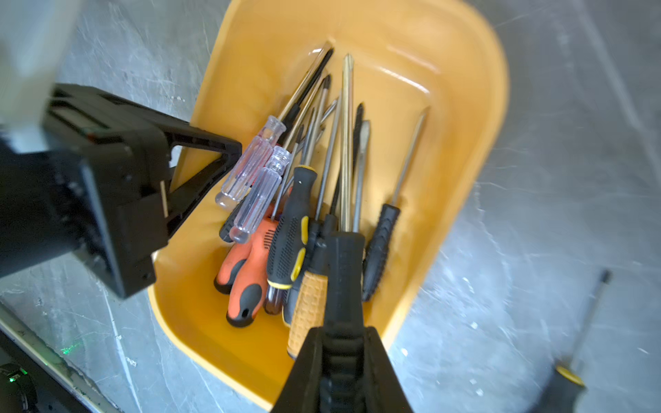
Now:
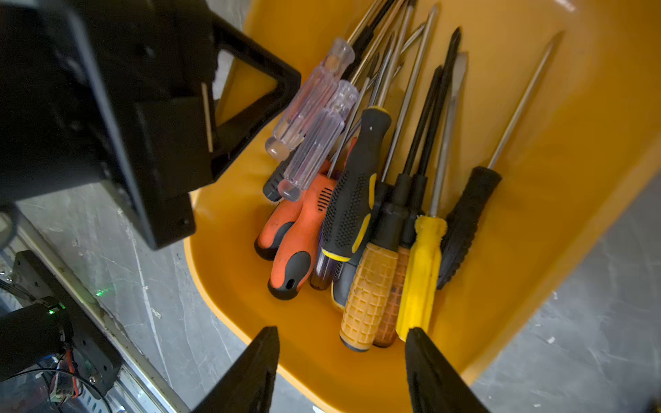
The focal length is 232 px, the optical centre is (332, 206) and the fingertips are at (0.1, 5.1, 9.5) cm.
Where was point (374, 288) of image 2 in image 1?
[310, 307]
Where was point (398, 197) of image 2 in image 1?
[326, 233]
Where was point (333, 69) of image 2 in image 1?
[269, 137]
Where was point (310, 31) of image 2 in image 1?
[249, 110]
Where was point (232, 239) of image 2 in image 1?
[193, 280]
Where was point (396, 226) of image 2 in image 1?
[325, 255]
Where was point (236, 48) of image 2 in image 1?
[185, 141]
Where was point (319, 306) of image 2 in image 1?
[273, 328]
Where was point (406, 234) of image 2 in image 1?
[337, 260]
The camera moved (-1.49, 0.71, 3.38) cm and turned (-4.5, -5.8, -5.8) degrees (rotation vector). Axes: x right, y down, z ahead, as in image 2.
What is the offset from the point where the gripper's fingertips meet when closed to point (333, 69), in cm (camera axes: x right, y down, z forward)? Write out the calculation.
In image 1: (269, 137)
Lens distortion: small, but non-square pixels can throw off triangulation
Estimated depth ≈ 13.8 cm
Right of the camera ≈ 0.0 cm
Down from the camera ≈ -7.7 cm
From the fingertips = (right, down, depth) − fingertips = (0.0, -7.7, 13.8) − (0.1, 5.1, 9.5) = (-0.1, -12.8, 4.3) cm
Would the fingertips close on that exact spot? no
